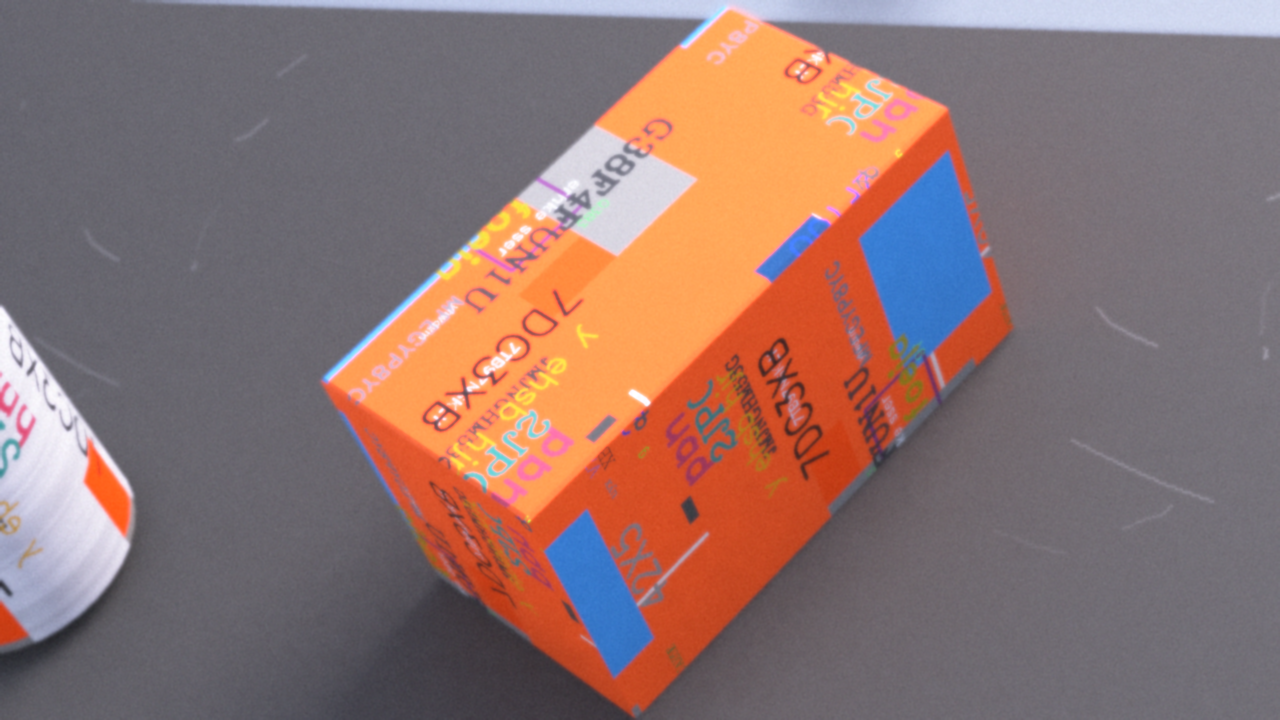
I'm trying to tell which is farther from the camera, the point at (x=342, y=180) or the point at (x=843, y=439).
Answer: the point at (x=342, y=180)
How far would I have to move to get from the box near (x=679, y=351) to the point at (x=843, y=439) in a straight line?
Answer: 61 mm
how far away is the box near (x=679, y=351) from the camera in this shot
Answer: 535 mm
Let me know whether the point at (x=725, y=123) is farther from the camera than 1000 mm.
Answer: no
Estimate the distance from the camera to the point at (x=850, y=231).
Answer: 552 mm
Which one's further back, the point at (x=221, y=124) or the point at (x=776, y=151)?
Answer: the point at (x=221, y=124)
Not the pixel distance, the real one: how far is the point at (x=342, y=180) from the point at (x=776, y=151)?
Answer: 180 mm
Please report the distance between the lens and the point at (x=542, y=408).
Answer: 536 mm
